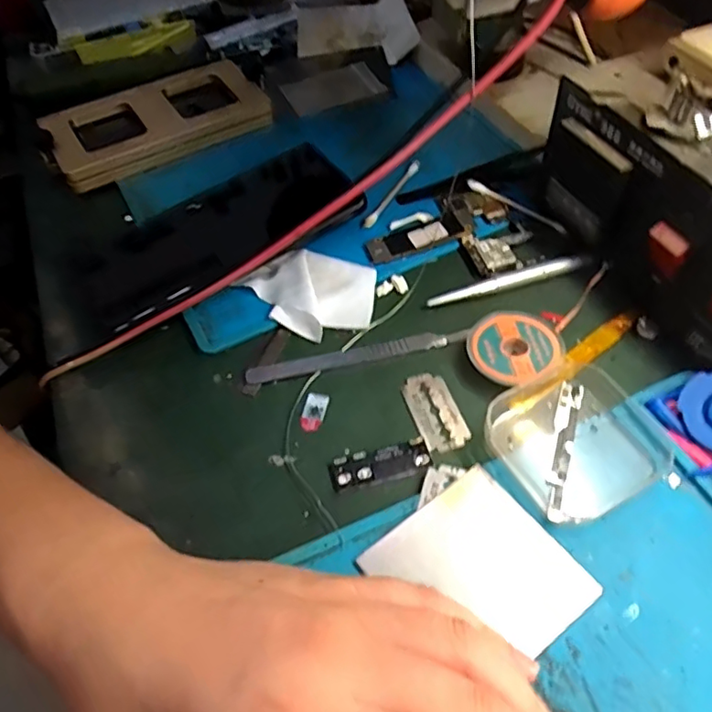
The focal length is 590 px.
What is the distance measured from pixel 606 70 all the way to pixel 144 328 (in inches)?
10.42

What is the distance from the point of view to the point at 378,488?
256 millimetres

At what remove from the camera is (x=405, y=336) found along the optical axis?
31.1 cm

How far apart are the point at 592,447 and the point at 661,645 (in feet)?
0.263

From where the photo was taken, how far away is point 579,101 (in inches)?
11.34

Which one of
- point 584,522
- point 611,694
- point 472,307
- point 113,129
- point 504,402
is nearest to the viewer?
point 611,694

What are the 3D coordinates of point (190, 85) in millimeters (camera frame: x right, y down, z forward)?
(-126, -206, 449)

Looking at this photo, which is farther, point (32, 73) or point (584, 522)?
point (32, 73)

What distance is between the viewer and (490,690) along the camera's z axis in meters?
0.175

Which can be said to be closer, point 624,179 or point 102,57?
point 624,179

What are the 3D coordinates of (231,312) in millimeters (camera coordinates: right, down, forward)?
(-68, -24, 325)

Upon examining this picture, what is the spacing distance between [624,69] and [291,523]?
10.66 inches

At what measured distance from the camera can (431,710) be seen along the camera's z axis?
0.162 metres

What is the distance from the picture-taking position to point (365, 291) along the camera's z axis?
0.324m

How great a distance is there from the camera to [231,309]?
326 mm

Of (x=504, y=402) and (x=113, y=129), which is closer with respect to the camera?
(x=504, y=402)

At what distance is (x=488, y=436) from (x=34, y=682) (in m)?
0.838

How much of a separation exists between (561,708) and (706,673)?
0.053 meters

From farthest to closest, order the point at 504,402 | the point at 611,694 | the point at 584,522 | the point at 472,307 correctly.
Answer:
1. the point at 472,307
2. the point at 504,402
3. the point at 584,522
4. the point at 611,694

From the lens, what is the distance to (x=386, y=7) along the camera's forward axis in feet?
1.586

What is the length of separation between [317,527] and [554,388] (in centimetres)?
12.7

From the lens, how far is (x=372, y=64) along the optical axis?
474mm

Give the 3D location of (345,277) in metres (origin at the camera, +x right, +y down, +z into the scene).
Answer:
(-0.006, -0.044, 0.329)
